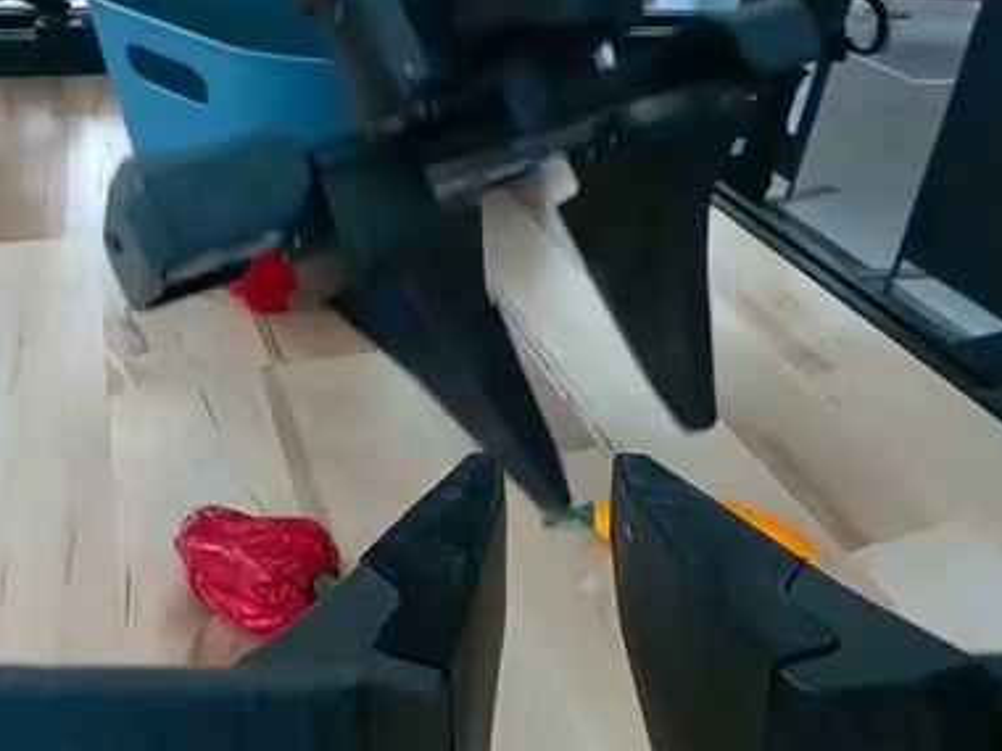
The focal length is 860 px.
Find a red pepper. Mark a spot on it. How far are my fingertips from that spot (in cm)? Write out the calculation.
Where the fingertips would meet: at (567, 499), depth ≈ 11.0 cm
Red pepper: at (262, 562), depth ≈ 18.1 cm
Ahead = object depth - fingertip depth = 18.1 - 11.0 = 7.1 cm
Right of the fingertips ≈ -5.8 cm
Down from the fingertips ≈ 2.6 cm
Total distance = √(ahead² + right² + down²) = √(7.1² + (-5.8)² + 2.6²) = 9.5 cm
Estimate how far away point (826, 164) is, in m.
2.691
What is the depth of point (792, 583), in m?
0.070
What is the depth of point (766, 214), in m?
0.403
